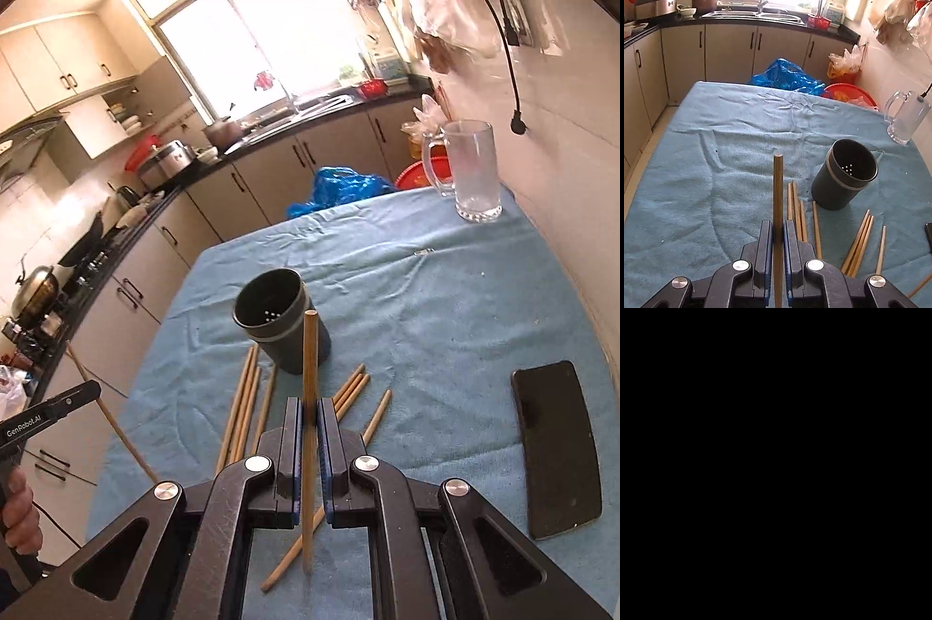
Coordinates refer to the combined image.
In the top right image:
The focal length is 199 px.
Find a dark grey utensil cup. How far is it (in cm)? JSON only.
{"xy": [844, 182], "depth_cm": 27.1}
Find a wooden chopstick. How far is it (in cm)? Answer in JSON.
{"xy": [778, 192], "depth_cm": 11.9}
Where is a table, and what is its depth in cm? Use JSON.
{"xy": [702, 166], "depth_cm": 34.2}
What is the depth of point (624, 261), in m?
0.21
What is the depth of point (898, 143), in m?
0.51
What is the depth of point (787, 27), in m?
1.07
